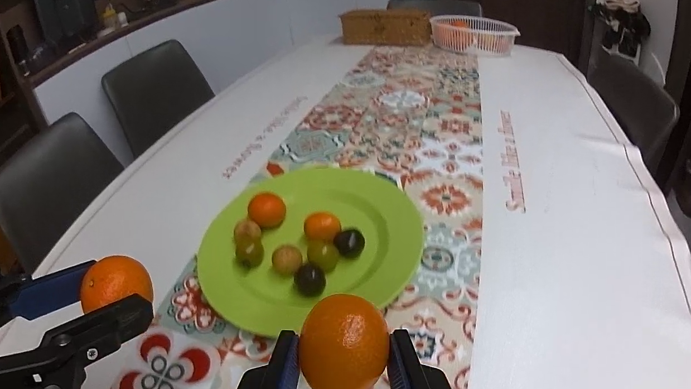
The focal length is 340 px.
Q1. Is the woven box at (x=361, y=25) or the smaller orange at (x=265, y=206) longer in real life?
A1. the woven box

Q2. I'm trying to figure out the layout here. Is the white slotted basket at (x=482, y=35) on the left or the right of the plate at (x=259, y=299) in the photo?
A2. right

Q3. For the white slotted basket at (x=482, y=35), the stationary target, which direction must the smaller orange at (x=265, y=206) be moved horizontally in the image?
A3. right

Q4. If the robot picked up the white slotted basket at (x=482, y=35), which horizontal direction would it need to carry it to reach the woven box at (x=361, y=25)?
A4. left

